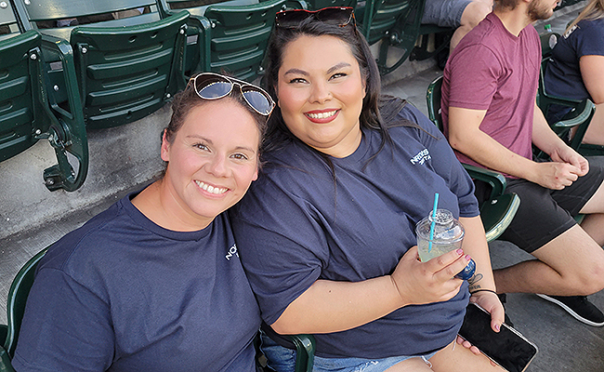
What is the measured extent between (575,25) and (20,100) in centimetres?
296

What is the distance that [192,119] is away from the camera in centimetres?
133

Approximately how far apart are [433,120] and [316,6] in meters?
1.43

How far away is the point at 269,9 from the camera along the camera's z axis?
9.53 feet

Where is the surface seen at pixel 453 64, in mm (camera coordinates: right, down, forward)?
(688, -553, 2375)

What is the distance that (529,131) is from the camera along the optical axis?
262 cm

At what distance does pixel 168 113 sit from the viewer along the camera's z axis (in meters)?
3.50

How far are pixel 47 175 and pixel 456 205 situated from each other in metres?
2.03

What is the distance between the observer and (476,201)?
2.05m

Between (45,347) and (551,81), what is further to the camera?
(551,81)

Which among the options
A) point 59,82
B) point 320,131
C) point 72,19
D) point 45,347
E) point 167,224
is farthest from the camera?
point 72,19

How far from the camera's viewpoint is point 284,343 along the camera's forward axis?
159 cm

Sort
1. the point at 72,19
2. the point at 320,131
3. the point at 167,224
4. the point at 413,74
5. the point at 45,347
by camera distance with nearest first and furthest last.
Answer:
the point at 45,347
the point at 167,224
the point at 320,131
the point at 72,19
the point at 413,74

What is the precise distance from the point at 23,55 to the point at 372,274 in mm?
1610

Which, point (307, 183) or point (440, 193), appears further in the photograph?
point (440, 193)

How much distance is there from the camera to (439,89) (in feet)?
8.43

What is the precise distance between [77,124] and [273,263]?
1.43 m

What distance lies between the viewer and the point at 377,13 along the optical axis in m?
3.95

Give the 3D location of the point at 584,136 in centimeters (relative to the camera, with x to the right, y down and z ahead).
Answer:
(170, -30, 313)

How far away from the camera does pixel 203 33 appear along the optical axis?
2.70m

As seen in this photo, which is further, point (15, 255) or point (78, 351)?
point (15, 255)

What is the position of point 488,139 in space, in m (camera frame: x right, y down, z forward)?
(0.84, -0.21, 2.36)

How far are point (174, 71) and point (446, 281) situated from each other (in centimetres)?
196
